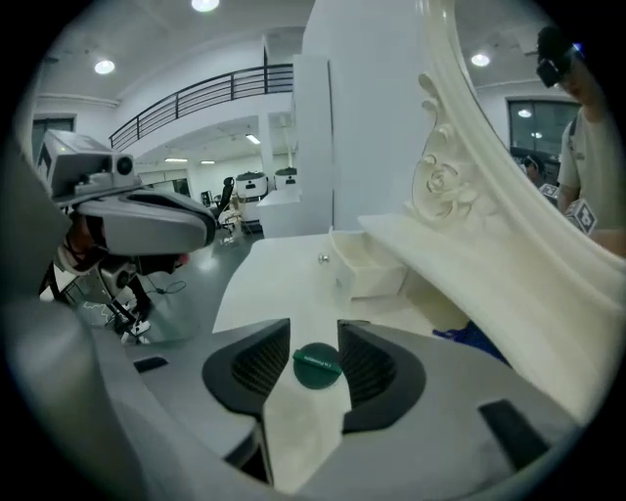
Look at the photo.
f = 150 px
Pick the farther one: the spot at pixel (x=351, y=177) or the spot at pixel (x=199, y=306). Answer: the spot at pixel (x=199, y=306)
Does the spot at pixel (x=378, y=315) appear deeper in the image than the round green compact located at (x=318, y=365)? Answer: yes
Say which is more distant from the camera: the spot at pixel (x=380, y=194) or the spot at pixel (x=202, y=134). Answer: the spot at pixel (x=202, y=134)
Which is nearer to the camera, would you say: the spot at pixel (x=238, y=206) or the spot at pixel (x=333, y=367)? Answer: the spot at pixel (x=333, y=367)
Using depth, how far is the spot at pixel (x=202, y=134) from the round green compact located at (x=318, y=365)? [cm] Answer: approx. 469.2 cm
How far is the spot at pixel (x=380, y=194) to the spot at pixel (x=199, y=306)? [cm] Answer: approx. 176.5 cm
